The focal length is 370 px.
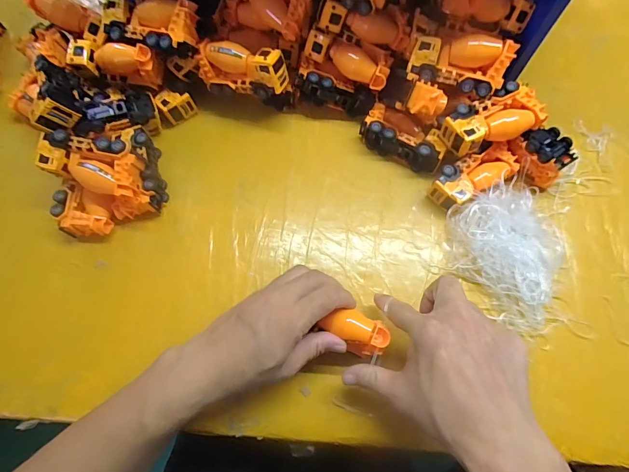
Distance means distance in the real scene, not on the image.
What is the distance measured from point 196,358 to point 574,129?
1.722 ft

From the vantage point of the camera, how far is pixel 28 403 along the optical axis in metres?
0.358

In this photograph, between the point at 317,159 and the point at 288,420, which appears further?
the point at 317,159

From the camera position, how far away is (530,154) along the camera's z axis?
421mm

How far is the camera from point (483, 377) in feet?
0.878

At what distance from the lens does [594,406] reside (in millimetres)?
367

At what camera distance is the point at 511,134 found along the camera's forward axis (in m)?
0.411

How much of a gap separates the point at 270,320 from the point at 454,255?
0.745 feet

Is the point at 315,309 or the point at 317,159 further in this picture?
the point at 317,159

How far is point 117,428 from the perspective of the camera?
28.7 cm

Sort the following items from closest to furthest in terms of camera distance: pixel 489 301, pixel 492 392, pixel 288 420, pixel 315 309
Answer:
pixel 492 392, pixel 315 309, pixel 288 420, pixel 489 301

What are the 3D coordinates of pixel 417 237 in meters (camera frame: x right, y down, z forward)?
(0.120, 0.001, 0.428)

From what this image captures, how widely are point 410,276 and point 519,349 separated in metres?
0.141

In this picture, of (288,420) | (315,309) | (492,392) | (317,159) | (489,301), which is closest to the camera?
(492,392)

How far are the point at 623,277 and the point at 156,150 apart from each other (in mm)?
564

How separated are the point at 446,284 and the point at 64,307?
38.3cm

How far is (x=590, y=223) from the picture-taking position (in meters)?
0.437

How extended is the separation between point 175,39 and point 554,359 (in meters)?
0.522

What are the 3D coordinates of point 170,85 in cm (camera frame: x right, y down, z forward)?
(-17.6, -18.4, 45.3)

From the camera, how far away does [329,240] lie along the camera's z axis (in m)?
0.425

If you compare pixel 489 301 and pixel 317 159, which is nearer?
pixel 489 301

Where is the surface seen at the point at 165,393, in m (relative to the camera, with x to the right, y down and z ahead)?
(-0.118, 0.124, 0.293)

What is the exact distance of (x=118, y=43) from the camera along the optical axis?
0.414 meters
